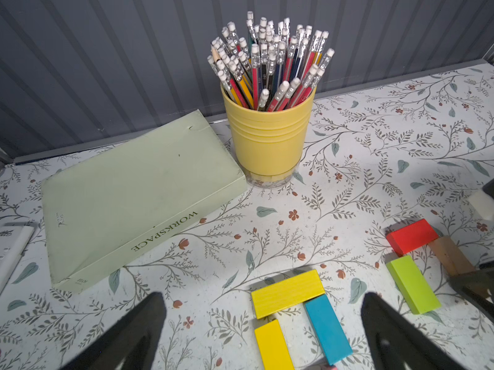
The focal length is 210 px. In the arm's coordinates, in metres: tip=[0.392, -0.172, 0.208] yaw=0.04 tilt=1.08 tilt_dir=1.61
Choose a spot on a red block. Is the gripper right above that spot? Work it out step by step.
Red block: at (417, 234)
Going straight down, the gripper lands at: (263, 324)
Offset right in the image ~ 0.217 m
Offset up in the image ~ 0.098 m
Image right, in the arm's axes = (cos(yaw), sin(yaw)) = (cos(0.04), sin(0.04)) = (0.999, 0.040)
Image up, in the arm's axes = (-sin(yaw), cos(yaw)) = (-0.040, 0.999)
Move = offset right * image right + offset up * image up = 0.217 * (0.999, 0.040) + 0.098 * (-0.040, 0.999) = (0.213, 0.107) m
Goal = tip + move = (0.392, -0.172) + (0.213, 0.107) = (0.605, -0.065) m
Distance to move = sqrt(0.213**2 + 0.107**2) = 0.238 m
Lined up (within 0.02 m)? 0.238 >= 0.02, so no
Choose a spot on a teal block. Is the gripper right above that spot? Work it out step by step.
Teal block: at (331, 335)
Going straight down, the gripper lands at: (263, 324)
Offset right in the image ~ 0.076 m
Offset up in the image ~ -0.011 m
Image right, in the arm's axes = (cos(yaw), sin(yaw)) = (cos(0.04), sin(0.04)) = (0.999, 0.040)
Image up, in the arm's axes = (-sin(yaw), cos(yaw)) = (-0.040, 0.999)
Move = offset right * image right + offset up * image up = 0.076 * (0.999, 0.040) + (-0.011) * (-0.040, 0.999) = (0.076, -0.008) m
Goal = tip + move = (0.392, -0.172) + (0.076, -0.008) = (0.468, -0.180) m
Distance to move = sqrt(0.076**2 + (-0.008)**2) = 0.076 m
Lined up (within 0.02 m)? 0.076 >= 0.02, so no
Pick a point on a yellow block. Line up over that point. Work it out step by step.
Yellow block: at (273, 298)
Going straight down, the gripper lands at: (263, 324)
Offset right in the image ~ 0.012 m
Offset up in the image ~ 0.026 m
Image right, in the arm's axes = (cos(yaw), sin(yaw)) = (cos(0.04), sin(0.04)) = (0.999, 0.040)
Image up, in the arm's axes = (-sin(yaw), cos(yaw)) = (-0.040, 0.999)
Move = offset right * image right + offset up * image up = 0.012 * (0.999, 0.040) + 0.026 * (-0.040, 0.999) = (0.011, 0.026) m
Goal = tip + move = (0.392, -0.172) + (0.011, 0.026) = (0.403, -0.146) m
Distance to move = sqrt(0.011**2 + 0.026**2) = 0.028 m
Lined up already (within 0.02 m)? 0.028 >= 0.02, so no
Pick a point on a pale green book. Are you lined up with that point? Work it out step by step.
Pale green book: at (127, 198)
Going straight down, the gripper lands at: (263, 324)
Offset right in the image ~ -0.200 m
Offset up in the image ~ 0.147 m
Image right, in the arm's axes = (cos(yaw), sin(yaw)) = (cos(0.04), sin(0.04)) = (0.999, 0.040)
Image up, in the arm's axes = (-sin(yaw), cos(yaw)) = (-0.040, 0.999)
Move = offset right * image right + offset up * image up = -0.200 * (0.999, 0.040) + 0.147 * (-0.040, 0.999) = (-0.206, 0.139) m
Goal = tip + move = (0.392, -0.172) + (-0.206, 0.139) = (0.186, -0.033) m
Distance to move = sqrt((-0.206)**2 + 0.139**2) = 0.249 m
Lined up (within 0.02 m)? 0.249 >= 0.02, so no
